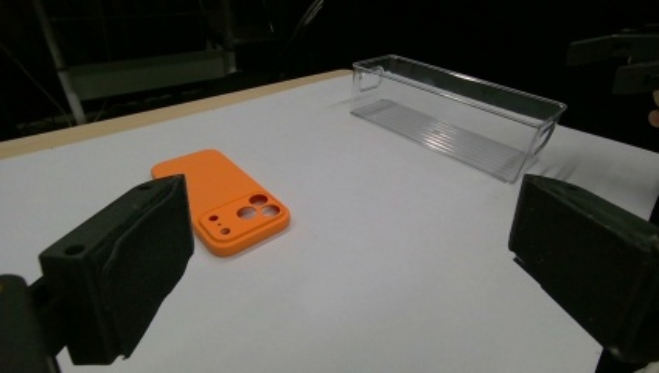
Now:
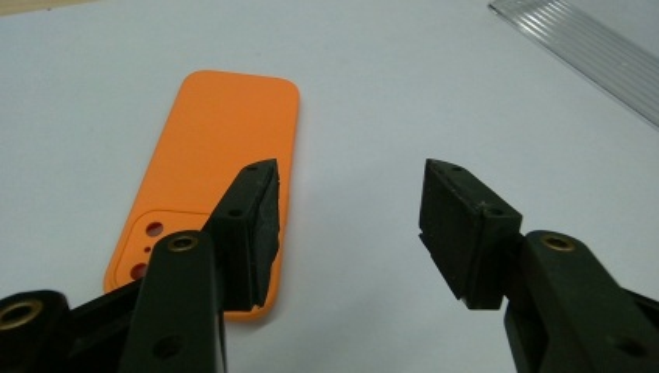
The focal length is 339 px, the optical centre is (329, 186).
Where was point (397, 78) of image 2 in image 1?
[289, 155]
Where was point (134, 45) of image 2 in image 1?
[112, 158]
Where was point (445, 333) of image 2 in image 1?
[319, 271]
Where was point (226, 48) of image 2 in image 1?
[175, 153]
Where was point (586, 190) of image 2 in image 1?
[411, 194]
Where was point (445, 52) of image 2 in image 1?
[321, 138]
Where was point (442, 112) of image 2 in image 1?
[318, 168]
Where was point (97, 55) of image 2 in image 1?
[87, 166]
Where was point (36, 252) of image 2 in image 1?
hidden
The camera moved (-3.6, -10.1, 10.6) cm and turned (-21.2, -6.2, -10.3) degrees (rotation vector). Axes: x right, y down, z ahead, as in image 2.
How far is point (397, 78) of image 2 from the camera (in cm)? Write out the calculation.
In image 1: (289, 155)
Lens distortion: small
With the camera's turn undone = (289, 155) rotated by (21.2, 6.2, 10.3) degrees = (343, 15)
Shift in y = 15 − 78 = -63 px
Pixels from centre = 15 − 186 = -171 px
Depth = (focal length × move down − pixels from centre × move ahead) ÷ shift = (339 × (-10.1) − (-171) × 10.6) ÷ (-63) = (-3423.9 − (-1812.6)) ÷ (-63) = -1611.3 ÷ (-63) = 25.6 cm
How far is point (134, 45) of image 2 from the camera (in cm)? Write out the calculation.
In image 1: (112, 158)
Lens distortion: small
With the camera's turn undone = (112, 158) rotated by (21.2, 6.2, 10.3) degrees = (158, -12)
Shift in y = -12 − 45 = -57 px
Pixels from centre = -12 − 186 = -198 px
Depth = (focal length × move down − pixels from centre × move ahead) ÷ shift = (339 × (-10.1) − (-198) × 10.6) ÷ (-57) = (-3423.9 − (-2098.8)) ÷ (-57) = -1325.1 ÷ (-57) = 23.2 cm
